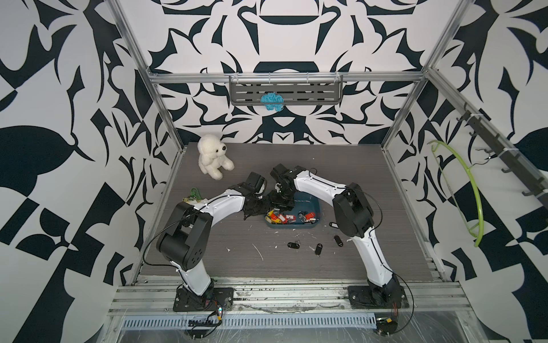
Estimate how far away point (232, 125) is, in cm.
116.4
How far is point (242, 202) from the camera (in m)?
0.66
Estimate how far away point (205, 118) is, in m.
1.13
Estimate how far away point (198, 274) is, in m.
0.58
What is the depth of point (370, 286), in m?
0.69
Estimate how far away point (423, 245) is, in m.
0.90
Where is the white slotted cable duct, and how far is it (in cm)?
(361, 318), 72.4 cm
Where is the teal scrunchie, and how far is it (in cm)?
(272, 98), 92.4 cm
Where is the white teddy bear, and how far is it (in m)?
(212, 151), 0.955 m
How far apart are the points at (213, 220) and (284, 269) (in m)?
0.46
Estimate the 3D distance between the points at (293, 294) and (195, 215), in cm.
49.1
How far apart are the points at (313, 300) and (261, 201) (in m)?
0.39
